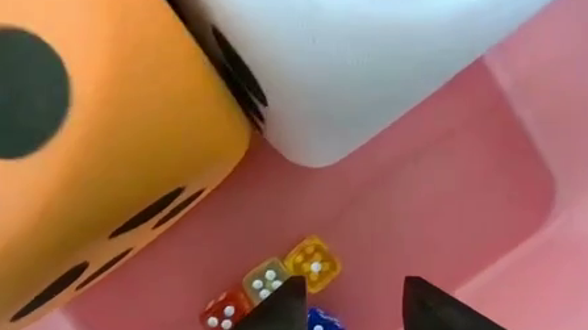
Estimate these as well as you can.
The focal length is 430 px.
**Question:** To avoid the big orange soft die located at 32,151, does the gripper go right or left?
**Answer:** Right

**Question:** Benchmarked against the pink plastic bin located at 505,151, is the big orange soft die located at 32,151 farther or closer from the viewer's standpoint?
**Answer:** Closer

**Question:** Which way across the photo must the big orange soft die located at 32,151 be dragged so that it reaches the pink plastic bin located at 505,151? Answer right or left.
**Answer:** Right

